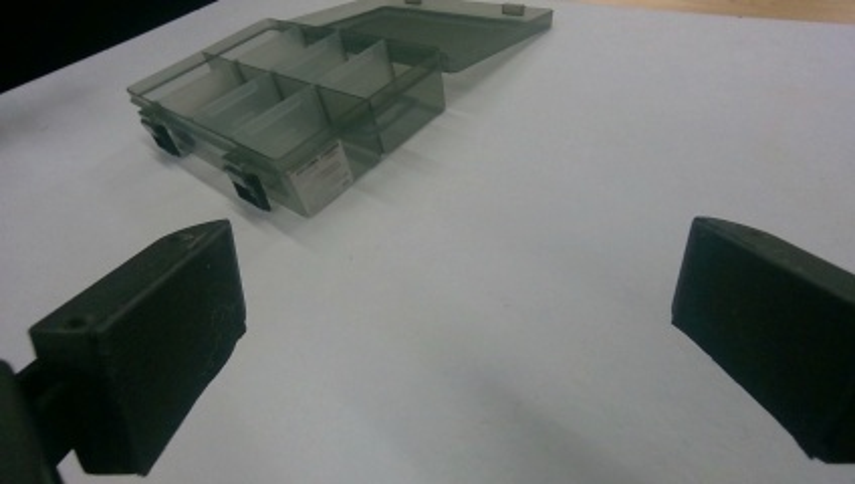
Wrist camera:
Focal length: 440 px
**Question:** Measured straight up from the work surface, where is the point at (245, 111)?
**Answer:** about 0.027 m

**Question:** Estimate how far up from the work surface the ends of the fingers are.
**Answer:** about 0.068 m

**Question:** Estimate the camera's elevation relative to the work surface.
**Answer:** about 0.155 m

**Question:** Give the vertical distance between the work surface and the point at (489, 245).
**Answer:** about 0.000 m

